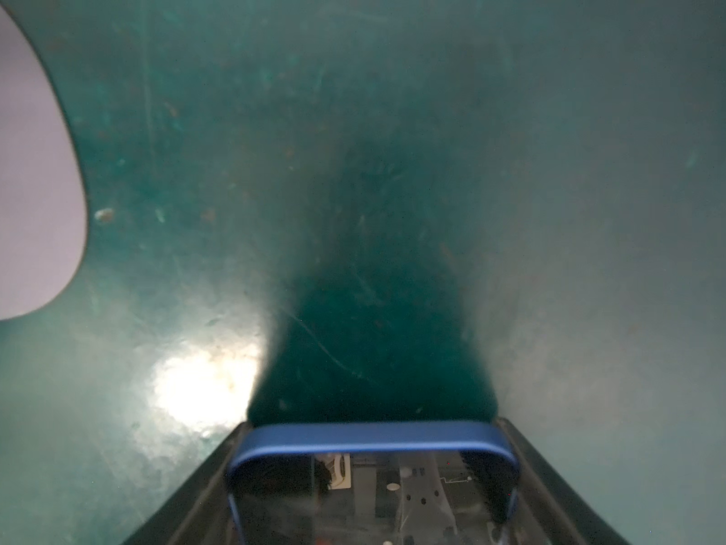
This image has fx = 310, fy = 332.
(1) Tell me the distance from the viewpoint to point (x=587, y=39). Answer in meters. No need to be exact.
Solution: Maybe 0.07 metres.
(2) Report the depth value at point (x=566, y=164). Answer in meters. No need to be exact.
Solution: Roughly 0.08 metres from the viewpoint.
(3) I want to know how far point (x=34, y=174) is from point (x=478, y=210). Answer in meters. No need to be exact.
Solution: I'd say 0.11 metres.
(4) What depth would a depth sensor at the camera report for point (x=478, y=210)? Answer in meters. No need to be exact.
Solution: Roughly 0.08 metres.
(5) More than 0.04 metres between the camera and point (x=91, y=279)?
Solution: Yes.
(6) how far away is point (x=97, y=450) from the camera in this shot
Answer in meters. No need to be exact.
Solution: Around 0.10 metres.
